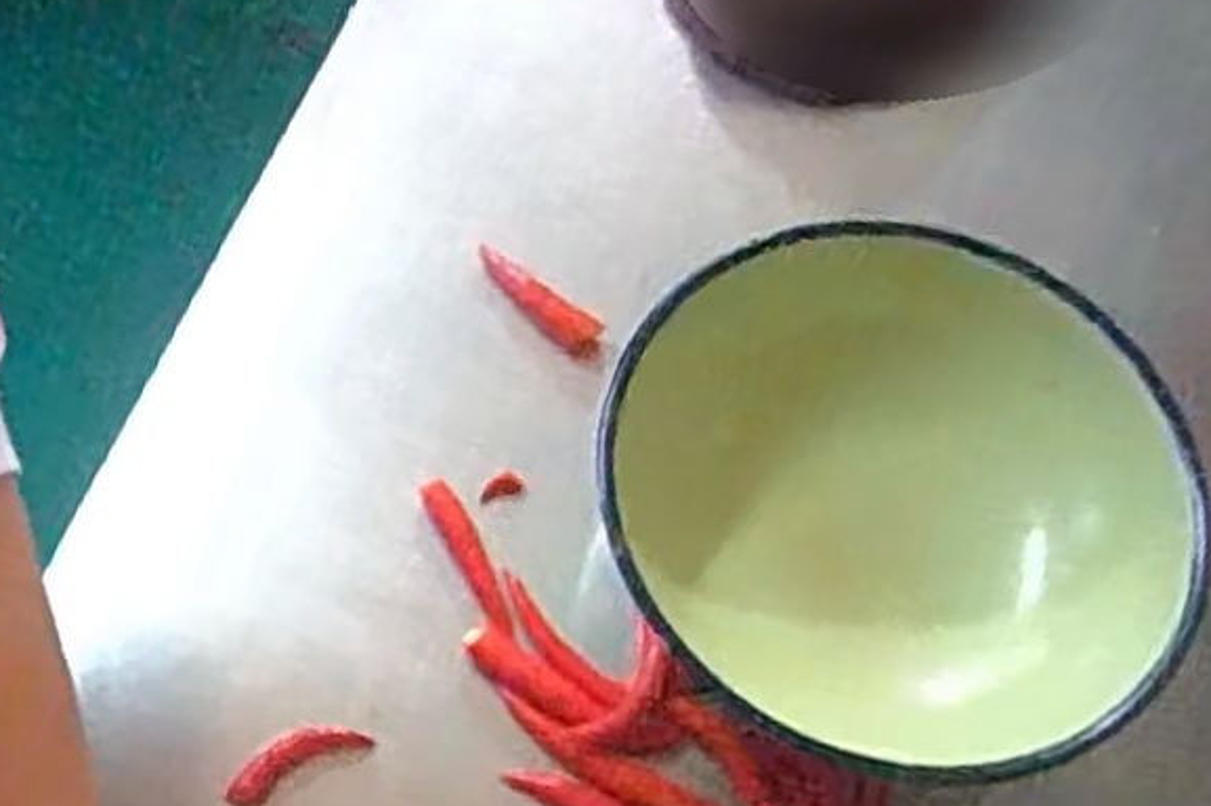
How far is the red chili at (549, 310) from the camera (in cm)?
53.1
